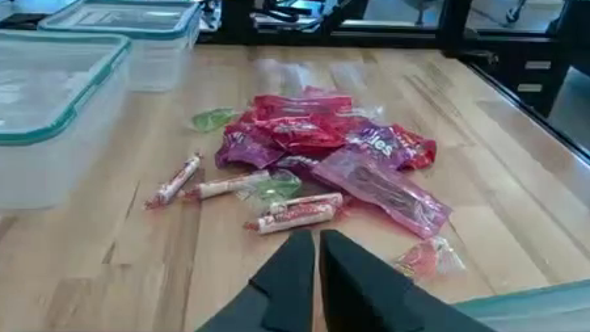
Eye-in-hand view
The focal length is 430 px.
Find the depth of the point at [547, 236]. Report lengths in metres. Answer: 0.337m.
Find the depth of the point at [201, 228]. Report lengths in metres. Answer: 0.315m.
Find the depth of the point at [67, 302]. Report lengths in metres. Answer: 0.251m.
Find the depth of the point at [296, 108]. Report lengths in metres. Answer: 0.452m.
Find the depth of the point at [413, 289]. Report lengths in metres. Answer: 0.073m.
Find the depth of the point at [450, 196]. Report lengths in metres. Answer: 0.375m.
